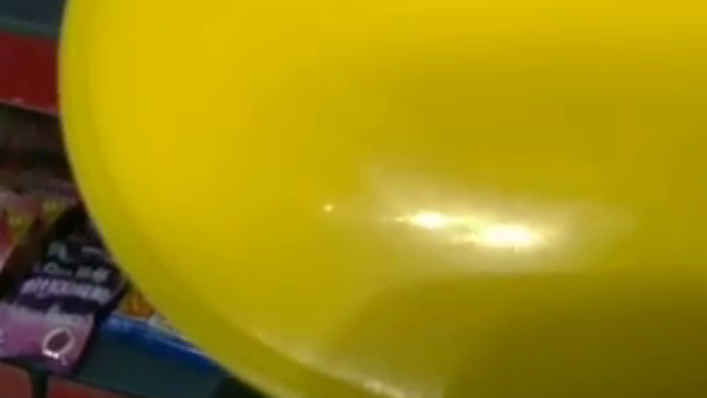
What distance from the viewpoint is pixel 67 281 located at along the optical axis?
817 mm

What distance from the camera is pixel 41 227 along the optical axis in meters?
0.859

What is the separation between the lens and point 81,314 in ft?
2.574

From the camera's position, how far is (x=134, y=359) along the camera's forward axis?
2.484 ft

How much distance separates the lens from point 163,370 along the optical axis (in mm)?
746

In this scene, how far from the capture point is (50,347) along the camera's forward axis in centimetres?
75.9

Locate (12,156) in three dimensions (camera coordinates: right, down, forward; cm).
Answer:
(-40.7, -5.0, 96.1)

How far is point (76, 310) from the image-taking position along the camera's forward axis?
78.7 cm

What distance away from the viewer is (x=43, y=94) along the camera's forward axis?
0.449m

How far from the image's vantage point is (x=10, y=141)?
3.201 feet

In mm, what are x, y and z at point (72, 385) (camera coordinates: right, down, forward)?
(-263, 179, 744)
